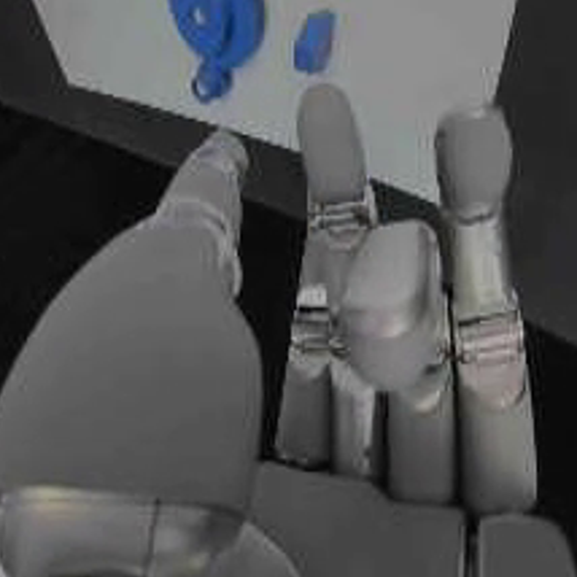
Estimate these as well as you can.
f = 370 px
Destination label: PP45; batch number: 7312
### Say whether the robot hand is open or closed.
The hand is partly open, with some fingers extended and at least one curled in.

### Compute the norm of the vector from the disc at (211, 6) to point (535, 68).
Approximately 153 mm.

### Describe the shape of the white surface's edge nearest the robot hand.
A straight edge

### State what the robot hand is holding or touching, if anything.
The robot hand doesn't appear to be holding or touching any object.

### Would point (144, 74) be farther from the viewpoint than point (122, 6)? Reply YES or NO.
YES

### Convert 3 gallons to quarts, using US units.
3 US gallons is equal to 12 US quarts.

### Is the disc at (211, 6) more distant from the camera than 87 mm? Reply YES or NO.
YES

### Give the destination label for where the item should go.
The destination label is PP45.

